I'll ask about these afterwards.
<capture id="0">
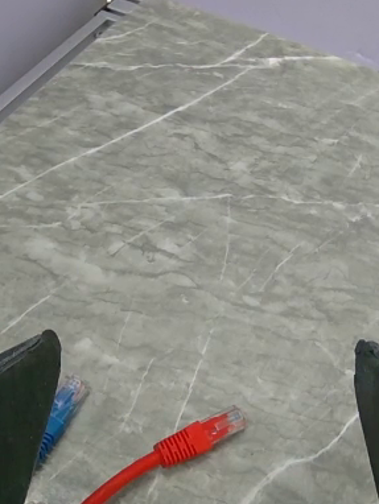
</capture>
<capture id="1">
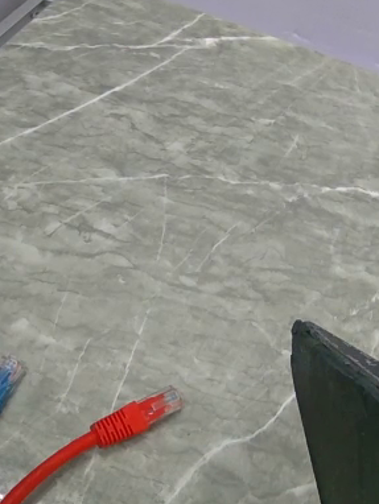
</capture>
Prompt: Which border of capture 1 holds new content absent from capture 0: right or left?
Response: right

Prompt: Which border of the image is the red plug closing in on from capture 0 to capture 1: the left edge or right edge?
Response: left edge

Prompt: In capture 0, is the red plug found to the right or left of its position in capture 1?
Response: right

